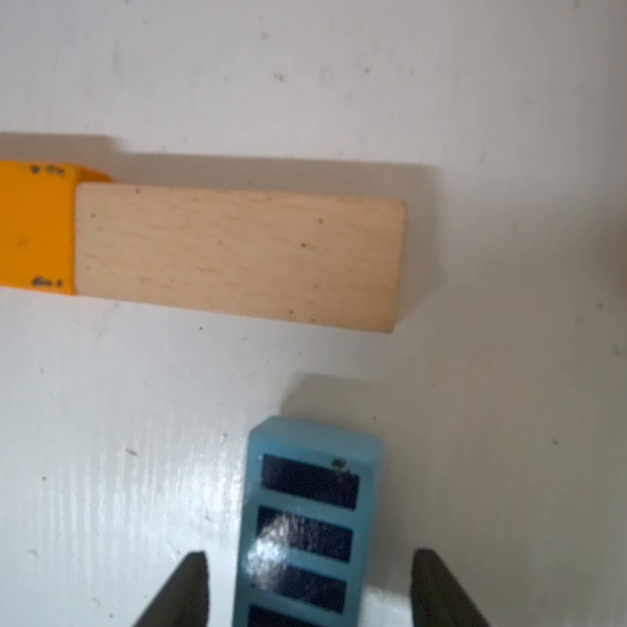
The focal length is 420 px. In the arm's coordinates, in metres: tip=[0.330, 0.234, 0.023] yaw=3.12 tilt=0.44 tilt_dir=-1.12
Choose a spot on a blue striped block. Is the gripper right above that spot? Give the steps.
Blue striped block: at (311, 466)
Where the gripper would land: (305, 581)
Error right in the picture ≈ 0.001 m
Error up in the picture ≈ 0.028 m
Picture right, in the arm's axes = (cos(yaw), sin(yaw)) = (cos(3.12), sin(3.12)) = (-1.000, 0.022)
Picture up, in the arm's axes = (-sin(yaw), cos(yaw)) = (-0.022, -1.000)
Move = error right × picture right + error up × picture up = 0.001 × (-1.000, 0.022) + 0.028 × (-0.022, -1.000) = (-0.002, -0.028) m
New position = tip + move = (0.330, 0.234) + (-0.002, -0.028) = (0.328, 0.206) m
Length of the move = √((-0.002)² + (-0.028)²) = 0.028 m
Lined up (within 0.02 m)? 0.028 ≥ 0.02, so no
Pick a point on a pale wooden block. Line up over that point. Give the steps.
Pale wooden block: at (294, 257)
Where the gripper would land: (305, 581)
Error right in the picture ≈ -0.003 m
Error up in the picture ≈ 0.068 m
Picture right, in the arm's axes = (cos(yaw), sin(yaw)) = (cos(3.12), sin(3.12)) = (-1.000, 0.022)
Picture up, in the arm's axes = (-sin(yaw), cos(yaw)) = (-0.022, -1.000)
Move = error right × picture right + error up × picture up = -0.003 × (-1.000, 0.022) + 0.068 × (-0.022, -1.000) = (0.002, -0.068) m
New position = tip + move = (0.330, 0.234) + (0.002, -0.068) = (0.332, 0.166) m
Length of the move = √(0.002² + (-0.068)²) = 0.068 m
Lined up before the move (within 0.02 m)? 0.068 ≥ 0.02, so no
